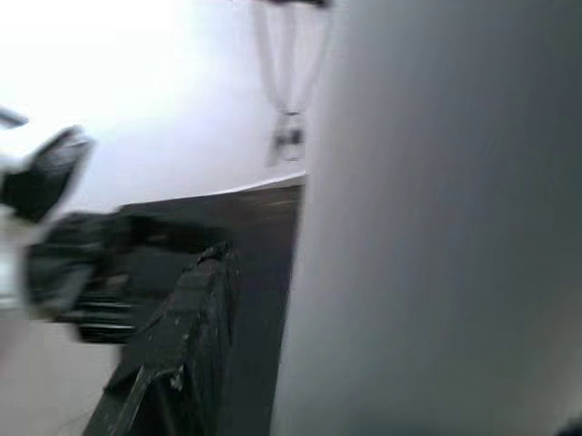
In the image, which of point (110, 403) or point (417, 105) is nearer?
point (110, 403)

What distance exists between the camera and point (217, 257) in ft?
0.323

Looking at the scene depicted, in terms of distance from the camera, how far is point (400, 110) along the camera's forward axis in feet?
0.293

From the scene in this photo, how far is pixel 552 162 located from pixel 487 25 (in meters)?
0.034

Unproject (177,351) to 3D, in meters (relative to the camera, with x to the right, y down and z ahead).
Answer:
(-0.020, 0.025, 0.064)

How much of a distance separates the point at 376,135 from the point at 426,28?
2.7 centimetres

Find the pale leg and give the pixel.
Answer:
(436, 226)

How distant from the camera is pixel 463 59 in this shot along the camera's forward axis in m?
0.085

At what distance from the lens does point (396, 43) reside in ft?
0.291

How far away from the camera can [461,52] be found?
0.277 feet

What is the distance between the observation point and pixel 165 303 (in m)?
0.082

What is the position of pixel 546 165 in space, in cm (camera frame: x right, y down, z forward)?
(5.9, -1.1, 8.5)

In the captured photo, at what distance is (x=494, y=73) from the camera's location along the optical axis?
0.273 feet

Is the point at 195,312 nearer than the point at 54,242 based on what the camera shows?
Yes

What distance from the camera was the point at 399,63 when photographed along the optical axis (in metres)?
0.090

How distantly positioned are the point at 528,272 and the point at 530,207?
0.031 meters

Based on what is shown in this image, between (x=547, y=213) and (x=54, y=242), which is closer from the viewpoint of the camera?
(x=547, y=213)

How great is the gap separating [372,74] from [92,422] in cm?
9.4
